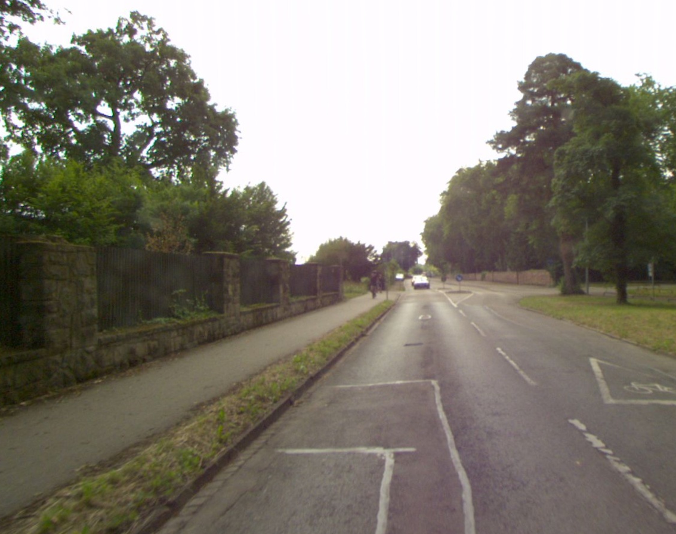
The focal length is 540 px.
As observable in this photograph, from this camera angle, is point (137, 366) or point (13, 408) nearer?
point (13, 408)

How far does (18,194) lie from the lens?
30.0 meters

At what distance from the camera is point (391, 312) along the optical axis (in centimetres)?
2494

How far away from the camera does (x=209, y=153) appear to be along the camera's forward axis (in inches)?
2160

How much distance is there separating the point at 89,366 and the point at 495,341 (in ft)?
29.0

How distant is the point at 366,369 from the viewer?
33.4 feet

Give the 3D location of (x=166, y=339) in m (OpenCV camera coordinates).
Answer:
(-3.02, 1.35, 10.63)

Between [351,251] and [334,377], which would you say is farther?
[351,251]

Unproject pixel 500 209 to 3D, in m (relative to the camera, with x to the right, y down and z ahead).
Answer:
(22.45, -7.87, 71.20)

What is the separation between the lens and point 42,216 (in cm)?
3255

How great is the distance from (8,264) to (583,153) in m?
22.4

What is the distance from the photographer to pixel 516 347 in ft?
38.9

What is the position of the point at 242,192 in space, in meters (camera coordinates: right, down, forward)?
(-6.15, -5.09, 39.08)

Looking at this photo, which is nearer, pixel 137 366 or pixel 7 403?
pixel 7 403

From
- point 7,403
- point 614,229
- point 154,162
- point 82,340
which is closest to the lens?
point 7,403

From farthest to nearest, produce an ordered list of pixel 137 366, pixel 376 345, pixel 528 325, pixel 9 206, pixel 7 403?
pixel 9 206, pixel 528 325, pixel 376 345, pixel 137 366, pixel 7 403

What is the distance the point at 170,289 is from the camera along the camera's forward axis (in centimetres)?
1141

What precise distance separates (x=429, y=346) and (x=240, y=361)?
4593 mm

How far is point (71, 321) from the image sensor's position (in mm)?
8014

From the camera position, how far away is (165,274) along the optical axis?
1126 centimetres

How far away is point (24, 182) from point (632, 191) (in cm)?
2995

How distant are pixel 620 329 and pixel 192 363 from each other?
1087 centimetres

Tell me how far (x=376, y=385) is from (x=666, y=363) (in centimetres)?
590
